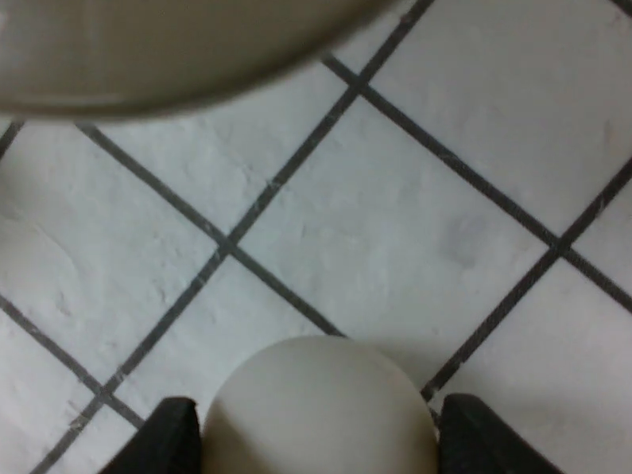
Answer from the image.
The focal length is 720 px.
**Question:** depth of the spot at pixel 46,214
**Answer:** 0.147 metres.

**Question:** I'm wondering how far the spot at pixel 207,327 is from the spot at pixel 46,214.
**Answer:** 0.040 metres.

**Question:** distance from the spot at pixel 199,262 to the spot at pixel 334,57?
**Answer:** 0.048 metres.

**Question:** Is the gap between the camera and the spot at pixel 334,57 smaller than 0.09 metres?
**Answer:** Nope.

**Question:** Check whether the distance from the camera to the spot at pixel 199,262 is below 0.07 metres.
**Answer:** Nope.

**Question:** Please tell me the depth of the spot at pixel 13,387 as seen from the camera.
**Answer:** 0.148 metres.

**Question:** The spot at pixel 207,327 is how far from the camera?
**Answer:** 0.144 metres.

